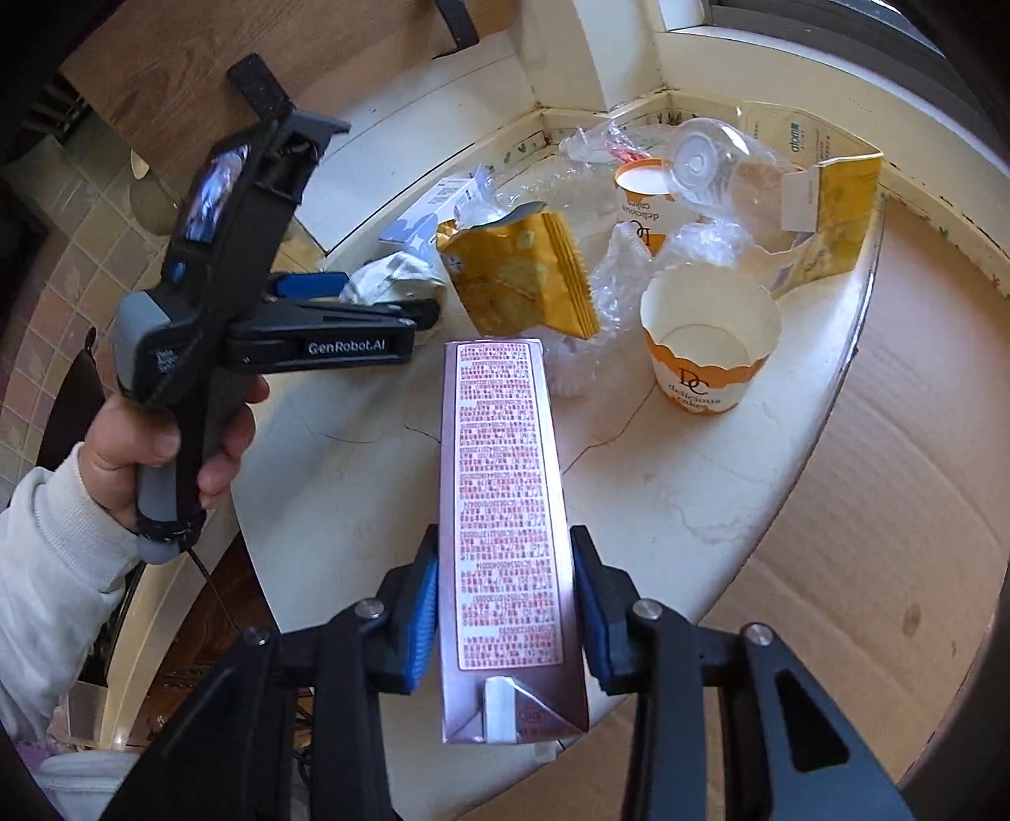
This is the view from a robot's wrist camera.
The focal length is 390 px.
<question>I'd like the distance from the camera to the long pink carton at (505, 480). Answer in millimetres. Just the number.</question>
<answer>110</answer>
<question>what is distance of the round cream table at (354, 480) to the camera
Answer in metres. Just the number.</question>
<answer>0.211</answer>
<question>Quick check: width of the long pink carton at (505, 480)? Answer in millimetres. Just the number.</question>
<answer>36</answer>
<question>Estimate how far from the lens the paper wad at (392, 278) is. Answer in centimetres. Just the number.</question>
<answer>22.0</answer>
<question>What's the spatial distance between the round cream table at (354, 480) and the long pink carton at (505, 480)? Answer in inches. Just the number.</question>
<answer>5.3</answer>
